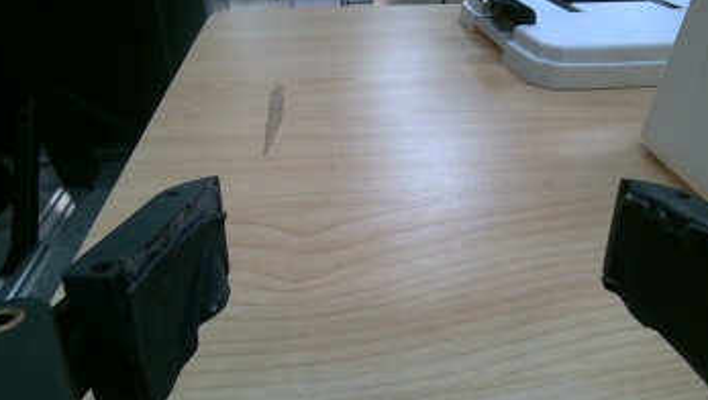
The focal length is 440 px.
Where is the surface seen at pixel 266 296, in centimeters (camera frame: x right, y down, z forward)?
(-3.2, 3.5, 16.4)

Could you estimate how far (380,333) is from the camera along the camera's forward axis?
0.15 meters

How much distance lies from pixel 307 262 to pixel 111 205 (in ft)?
0.33

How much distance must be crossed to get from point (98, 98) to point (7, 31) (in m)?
0.27

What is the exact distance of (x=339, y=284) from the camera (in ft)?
0.55

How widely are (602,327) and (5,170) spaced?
1400 millimetres

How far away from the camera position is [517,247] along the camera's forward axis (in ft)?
0.60

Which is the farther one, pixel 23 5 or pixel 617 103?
pixel 23 5

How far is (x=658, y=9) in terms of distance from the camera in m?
0.37

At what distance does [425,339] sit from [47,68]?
137.2cm

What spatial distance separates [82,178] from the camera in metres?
1.37

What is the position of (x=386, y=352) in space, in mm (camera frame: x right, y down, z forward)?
(11, 50, 146)

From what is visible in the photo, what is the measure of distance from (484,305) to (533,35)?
233 mm

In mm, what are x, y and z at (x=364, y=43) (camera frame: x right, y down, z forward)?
(9, -136, 384)

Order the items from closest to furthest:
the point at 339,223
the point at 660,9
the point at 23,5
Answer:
1. the point at 339,223
2. the point at 660,9
3. the point at 23,5

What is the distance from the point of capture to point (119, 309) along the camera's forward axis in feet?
0.21

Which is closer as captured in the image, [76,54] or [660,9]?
[660,9]

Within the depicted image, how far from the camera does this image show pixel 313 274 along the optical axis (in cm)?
17.3

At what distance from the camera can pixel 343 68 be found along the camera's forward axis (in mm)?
339

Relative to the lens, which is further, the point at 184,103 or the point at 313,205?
the point at 184,103

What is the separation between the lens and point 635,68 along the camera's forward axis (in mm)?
304

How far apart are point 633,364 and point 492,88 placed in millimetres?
216

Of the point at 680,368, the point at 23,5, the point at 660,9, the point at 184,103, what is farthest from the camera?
the point at 23,5
